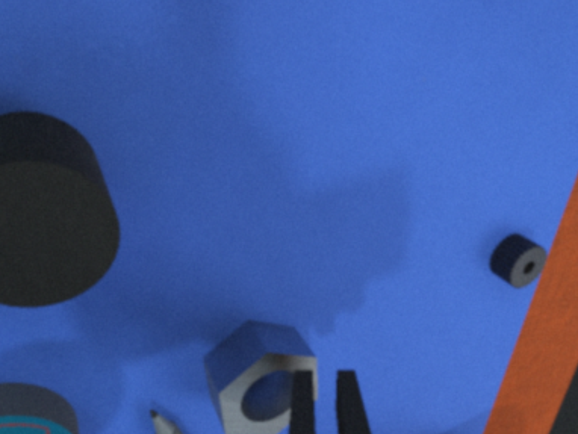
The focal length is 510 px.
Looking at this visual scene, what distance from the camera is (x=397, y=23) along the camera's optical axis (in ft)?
0.548

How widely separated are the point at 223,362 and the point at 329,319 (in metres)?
0.050

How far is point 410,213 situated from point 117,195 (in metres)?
0.114

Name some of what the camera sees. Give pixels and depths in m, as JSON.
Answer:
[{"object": "nut", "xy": [250, 362], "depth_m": 0.177}, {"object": "gear", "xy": [518, 260], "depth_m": 0.227}, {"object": "cylinder", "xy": [27, 213], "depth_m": 0.105}]

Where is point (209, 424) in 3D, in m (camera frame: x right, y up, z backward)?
(-0.033, -0.087, -0.208)

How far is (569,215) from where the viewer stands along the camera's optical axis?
25.3 centimetres

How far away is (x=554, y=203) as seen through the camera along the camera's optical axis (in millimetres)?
243

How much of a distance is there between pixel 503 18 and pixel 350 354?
0.489 ft

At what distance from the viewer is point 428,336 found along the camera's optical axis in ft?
0.806

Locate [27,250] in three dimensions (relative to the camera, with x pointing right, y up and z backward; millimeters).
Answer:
(-55, -7, -108)

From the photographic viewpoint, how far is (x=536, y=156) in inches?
8.78

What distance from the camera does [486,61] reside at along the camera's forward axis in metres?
0.189

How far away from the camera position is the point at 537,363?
304mm

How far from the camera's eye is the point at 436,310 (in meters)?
0.240
